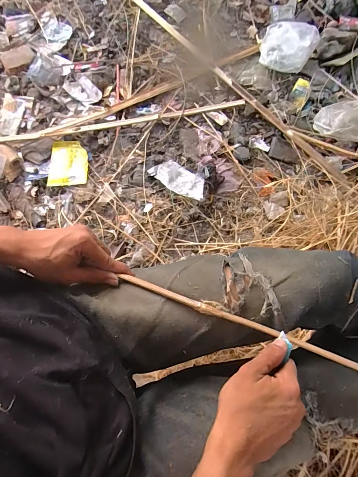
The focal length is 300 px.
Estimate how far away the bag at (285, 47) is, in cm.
93.5
